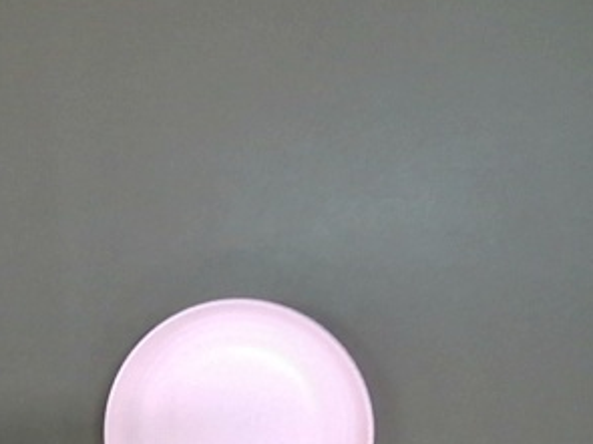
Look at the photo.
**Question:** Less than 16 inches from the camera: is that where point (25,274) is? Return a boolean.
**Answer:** False

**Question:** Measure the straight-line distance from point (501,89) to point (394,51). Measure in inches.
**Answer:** 3.3 inches.

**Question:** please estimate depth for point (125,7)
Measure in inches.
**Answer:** 23.8 inches.

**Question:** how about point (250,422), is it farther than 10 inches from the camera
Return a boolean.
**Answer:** True

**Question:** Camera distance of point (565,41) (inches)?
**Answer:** 24.5 inches.

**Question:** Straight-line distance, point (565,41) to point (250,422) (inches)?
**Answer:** 14.6 inches.

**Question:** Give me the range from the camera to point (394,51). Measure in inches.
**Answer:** 24.1 inches.

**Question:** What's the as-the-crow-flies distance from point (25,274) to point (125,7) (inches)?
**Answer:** 8.5 inches.

